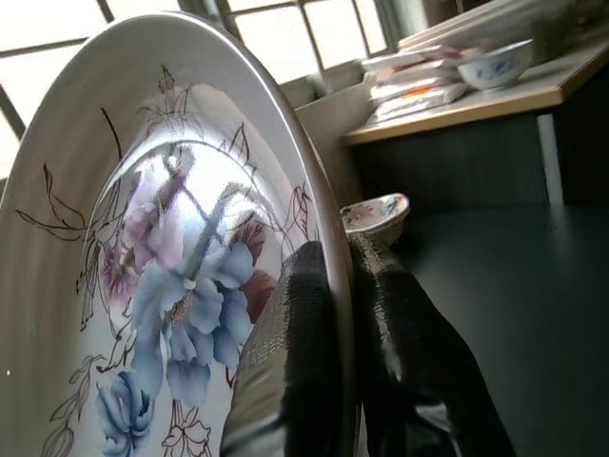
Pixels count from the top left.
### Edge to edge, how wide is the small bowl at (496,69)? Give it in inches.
2.4 inches.

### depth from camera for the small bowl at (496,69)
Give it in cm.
61.2 centimeters.

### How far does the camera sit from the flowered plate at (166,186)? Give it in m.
0.149 meters.

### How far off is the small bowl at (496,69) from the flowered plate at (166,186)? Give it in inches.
24.8 inches.

